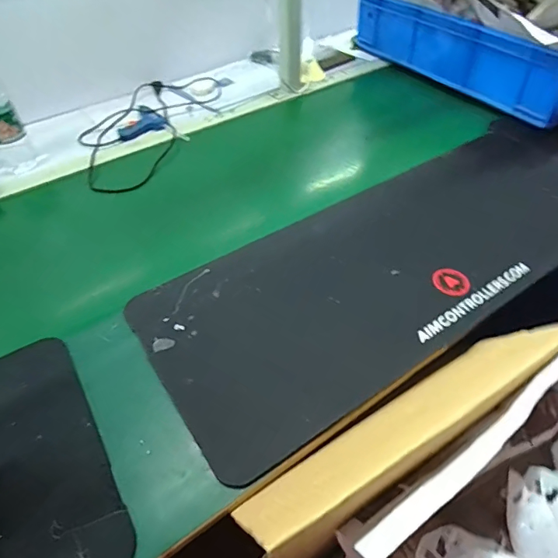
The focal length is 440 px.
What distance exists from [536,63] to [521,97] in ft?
0.223

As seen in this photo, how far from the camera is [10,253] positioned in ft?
2.577

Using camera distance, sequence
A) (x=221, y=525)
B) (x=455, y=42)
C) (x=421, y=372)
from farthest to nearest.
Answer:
1. (x=455, y=42)
2. (x=421, y=372)
3. (x=221, y=525)

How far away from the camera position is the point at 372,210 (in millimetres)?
719

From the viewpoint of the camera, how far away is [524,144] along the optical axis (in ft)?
2.757

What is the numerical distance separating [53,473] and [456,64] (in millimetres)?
1110

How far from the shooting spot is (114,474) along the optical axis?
44.9cm

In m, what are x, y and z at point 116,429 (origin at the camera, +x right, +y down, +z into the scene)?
(-0.177, 0.164, 0.480)

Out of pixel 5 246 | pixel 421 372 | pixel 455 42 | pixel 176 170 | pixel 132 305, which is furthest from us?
pixel 455 42

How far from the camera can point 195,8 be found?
4.209ft

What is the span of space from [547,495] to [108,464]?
416 millimetres

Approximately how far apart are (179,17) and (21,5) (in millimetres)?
498

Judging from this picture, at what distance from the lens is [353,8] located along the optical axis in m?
1.397

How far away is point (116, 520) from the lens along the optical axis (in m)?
0.421

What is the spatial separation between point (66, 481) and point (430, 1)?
3.879 ft

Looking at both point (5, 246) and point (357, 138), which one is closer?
point (5, 246)

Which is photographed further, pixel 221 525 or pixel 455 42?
pixel 455 42

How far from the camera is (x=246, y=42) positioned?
1.437m

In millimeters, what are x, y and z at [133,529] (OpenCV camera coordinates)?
(-137, 236, 415)

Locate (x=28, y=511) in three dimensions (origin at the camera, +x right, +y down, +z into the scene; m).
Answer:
(-0.242, 0.224, 0.425)

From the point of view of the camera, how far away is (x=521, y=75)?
88.9cm

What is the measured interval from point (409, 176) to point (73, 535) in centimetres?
69.5

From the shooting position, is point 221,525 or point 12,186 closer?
point 221,525
